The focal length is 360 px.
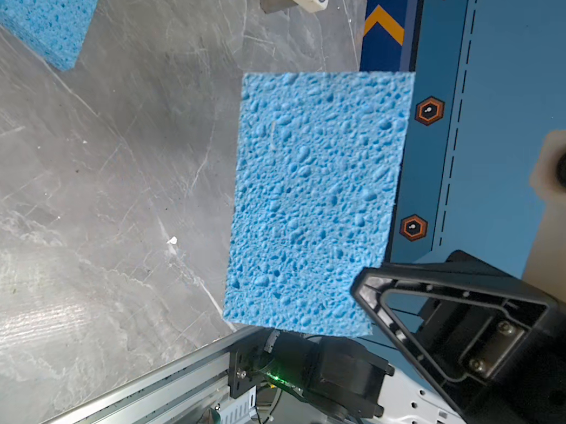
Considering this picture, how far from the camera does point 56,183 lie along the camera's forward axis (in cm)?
22.8

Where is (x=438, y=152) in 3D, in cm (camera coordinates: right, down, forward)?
(25.7, -9.5, 75.2)

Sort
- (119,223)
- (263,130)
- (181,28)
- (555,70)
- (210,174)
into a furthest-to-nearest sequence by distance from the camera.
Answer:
(555,70) → (210,174) → (181,28) → (119,223) → (263,130)

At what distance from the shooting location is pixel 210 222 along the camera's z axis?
392 mm

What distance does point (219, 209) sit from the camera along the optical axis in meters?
0.403

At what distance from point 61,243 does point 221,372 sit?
0.927 feet

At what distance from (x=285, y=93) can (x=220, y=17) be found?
247 mm

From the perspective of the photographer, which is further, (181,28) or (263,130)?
(181,28)

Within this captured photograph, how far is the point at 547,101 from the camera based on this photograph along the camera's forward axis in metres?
0.692

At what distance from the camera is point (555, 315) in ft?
0.645

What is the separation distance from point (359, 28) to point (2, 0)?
631 millimetres

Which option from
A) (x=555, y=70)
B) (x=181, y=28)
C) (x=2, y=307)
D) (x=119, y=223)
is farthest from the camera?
(x=555, y=70)

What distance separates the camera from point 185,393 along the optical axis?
383 millimetres

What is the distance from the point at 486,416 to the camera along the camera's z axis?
19.8cm

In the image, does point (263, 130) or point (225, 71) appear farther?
point (225, 71)

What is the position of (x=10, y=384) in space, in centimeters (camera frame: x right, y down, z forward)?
(-18.7, 11.2, 20.6)

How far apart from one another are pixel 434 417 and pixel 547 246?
0.970 feet

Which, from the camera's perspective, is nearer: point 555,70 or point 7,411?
point 7,411

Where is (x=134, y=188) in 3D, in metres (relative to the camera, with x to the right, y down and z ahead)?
(-0.127, -0.020, 0.293)

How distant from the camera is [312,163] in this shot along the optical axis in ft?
0.604

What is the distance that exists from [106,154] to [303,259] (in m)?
0.177

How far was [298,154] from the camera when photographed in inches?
7.18

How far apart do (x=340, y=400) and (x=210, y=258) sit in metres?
0.222
